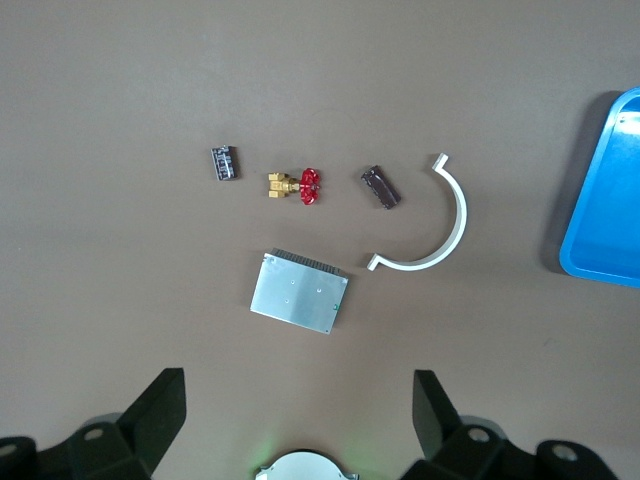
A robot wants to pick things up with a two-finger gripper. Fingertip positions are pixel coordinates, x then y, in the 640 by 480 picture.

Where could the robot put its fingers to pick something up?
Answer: [[367, 196], [393, 176]]

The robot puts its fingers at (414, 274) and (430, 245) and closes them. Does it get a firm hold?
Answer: Yes

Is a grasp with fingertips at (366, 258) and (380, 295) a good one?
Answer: No

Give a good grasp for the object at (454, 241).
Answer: [[441, 235], [458, 246]]

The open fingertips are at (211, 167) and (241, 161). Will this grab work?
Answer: Yes

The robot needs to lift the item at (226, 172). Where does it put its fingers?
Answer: [[211, 165], [240, 160]]

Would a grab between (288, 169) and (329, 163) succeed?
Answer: No

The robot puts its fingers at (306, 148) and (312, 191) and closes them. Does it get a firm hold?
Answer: No

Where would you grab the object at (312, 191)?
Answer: [[304, 212], [314, 156]]

